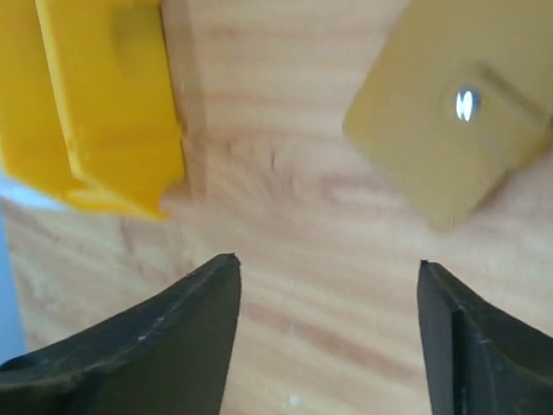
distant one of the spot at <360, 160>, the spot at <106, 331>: the spot at <360, 160>
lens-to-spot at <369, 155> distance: 0.230 m
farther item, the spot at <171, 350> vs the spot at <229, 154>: the spot at <229, 154>
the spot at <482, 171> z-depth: 0.192 m
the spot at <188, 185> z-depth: 0.376 m
